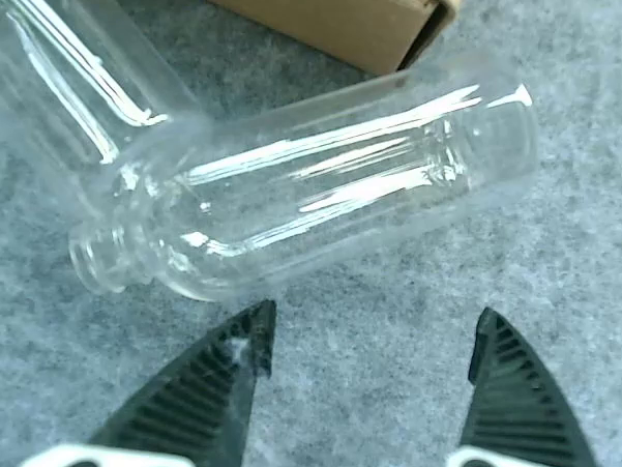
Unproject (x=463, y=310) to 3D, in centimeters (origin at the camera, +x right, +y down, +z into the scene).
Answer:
(4.5, 2.3, 13.9)

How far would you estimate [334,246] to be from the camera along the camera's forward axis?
0.137 metres

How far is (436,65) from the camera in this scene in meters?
0.147

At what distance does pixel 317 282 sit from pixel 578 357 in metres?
0.082

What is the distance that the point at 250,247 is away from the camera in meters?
0.133

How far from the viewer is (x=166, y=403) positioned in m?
0.085

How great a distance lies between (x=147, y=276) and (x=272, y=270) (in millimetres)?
35

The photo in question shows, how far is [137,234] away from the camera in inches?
5.14

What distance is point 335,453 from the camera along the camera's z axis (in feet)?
0.430

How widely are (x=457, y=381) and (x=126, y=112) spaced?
0.124 meters

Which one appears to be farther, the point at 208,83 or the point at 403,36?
the point at 208,83

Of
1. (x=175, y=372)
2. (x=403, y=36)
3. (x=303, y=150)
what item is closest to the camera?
(x=175, y=372)

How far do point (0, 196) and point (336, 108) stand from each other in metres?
0.098

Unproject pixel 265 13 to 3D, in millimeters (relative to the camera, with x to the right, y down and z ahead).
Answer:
(-13, -63, 133)

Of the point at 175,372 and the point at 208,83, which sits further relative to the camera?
the point at 208,83

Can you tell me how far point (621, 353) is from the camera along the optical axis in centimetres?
14.2

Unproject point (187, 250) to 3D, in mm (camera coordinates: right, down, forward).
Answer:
(-35, 5, 132)

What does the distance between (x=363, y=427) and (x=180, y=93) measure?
0.362ft

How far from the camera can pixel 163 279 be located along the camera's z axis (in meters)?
0.132

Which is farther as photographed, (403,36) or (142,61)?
(142,61)

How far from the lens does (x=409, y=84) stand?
145mm

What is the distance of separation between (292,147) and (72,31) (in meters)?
0.073

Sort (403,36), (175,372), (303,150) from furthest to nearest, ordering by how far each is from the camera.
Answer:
(303,150)
(403,36)
(175,372)
